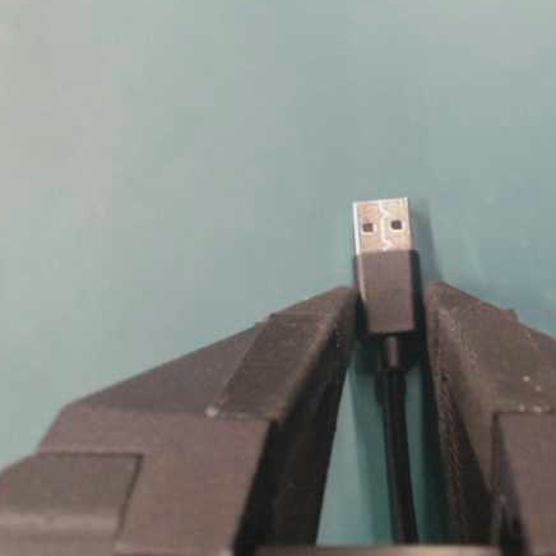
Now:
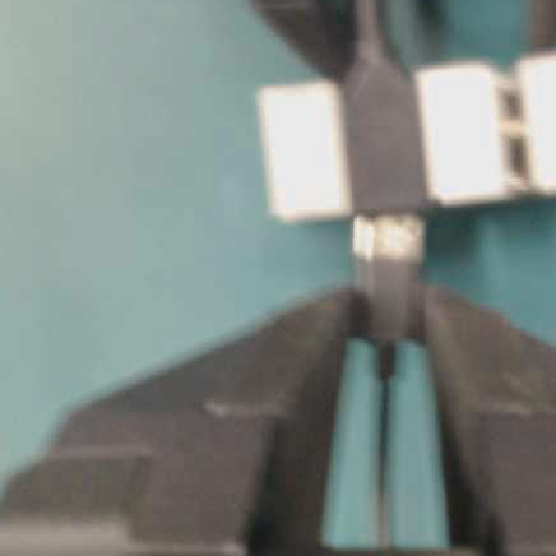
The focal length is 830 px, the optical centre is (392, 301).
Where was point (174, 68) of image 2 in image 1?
out of view
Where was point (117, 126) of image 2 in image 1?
out of view
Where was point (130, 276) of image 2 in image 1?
out of view
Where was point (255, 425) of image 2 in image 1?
on the gripper
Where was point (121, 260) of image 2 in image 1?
out of view
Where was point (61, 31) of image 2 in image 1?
out of view
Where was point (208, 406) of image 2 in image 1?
on the gripper
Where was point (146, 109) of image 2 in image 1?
out of view
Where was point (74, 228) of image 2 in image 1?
out of view
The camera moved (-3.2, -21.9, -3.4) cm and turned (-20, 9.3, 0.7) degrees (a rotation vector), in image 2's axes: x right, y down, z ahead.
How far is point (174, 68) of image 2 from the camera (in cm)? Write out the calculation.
In image 1: out of view, so can't triangulate
Depth ≈ 20.5 cm
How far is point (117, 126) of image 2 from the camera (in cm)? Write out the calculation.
In image 1: out of view, so can't triangulate
Depth ≈ 20.5 cm
